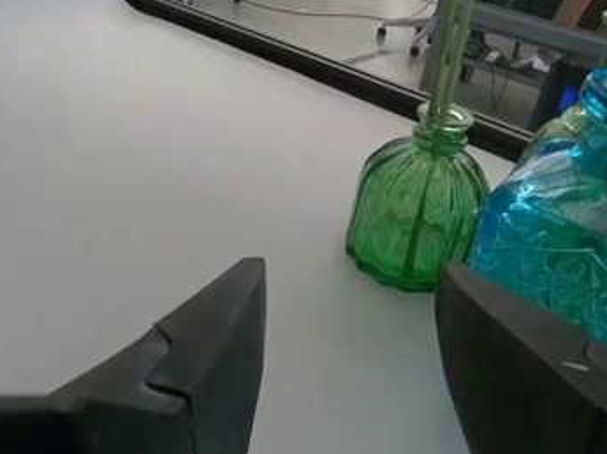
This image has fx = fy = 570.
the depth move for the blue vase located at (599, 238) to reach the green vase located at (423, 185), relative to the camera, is farther
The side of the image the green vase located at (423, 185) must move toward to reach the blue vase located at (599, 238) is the right.
